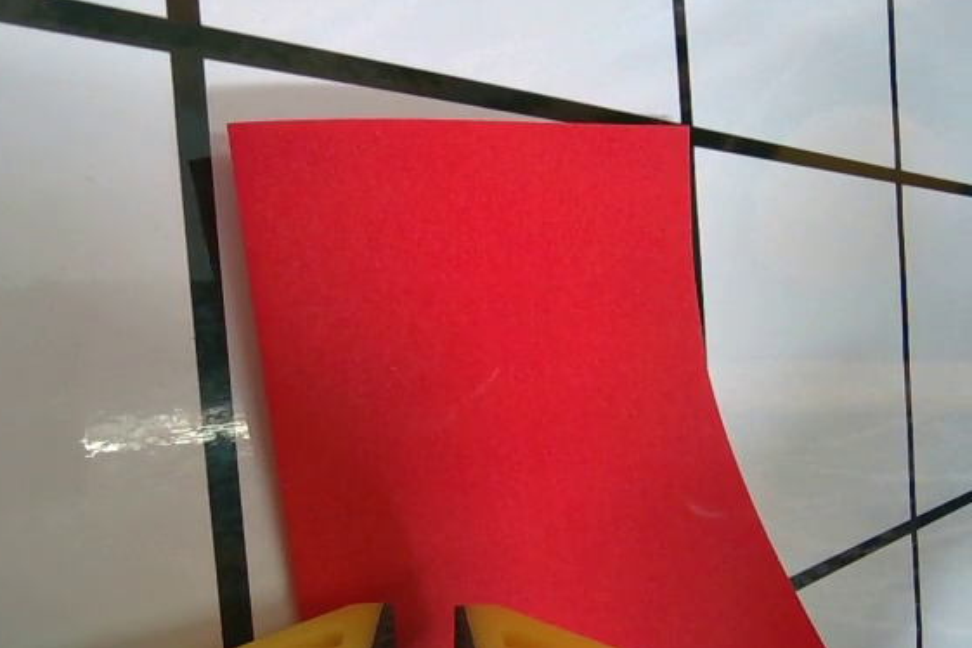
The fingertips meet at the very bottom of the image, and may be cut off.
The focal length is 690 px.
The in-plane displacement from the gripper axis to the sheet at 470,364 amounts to 0.3 inches right and 1.1 inches up.
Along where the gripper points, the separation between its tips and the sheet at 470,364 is 1.1 inches.
